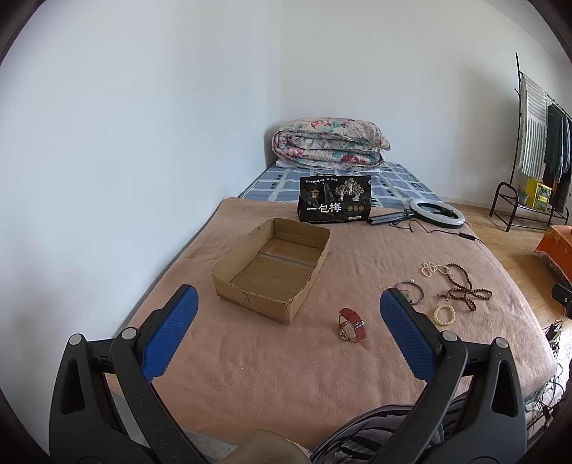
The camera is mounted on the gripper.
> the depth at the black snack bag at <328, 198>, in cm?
67.1 cm
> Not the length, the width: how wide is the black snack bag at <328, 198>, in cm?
14.9 cm
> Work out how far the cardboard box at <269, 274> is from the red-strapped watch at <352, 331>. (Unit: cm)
22.1 cm
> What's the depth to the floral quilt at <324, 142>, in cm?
129.5 cm
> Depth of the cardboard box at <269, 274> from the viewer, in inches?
18.7 in
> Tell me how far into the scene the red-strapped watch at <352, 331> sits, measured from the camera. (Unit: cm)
33.1 cm
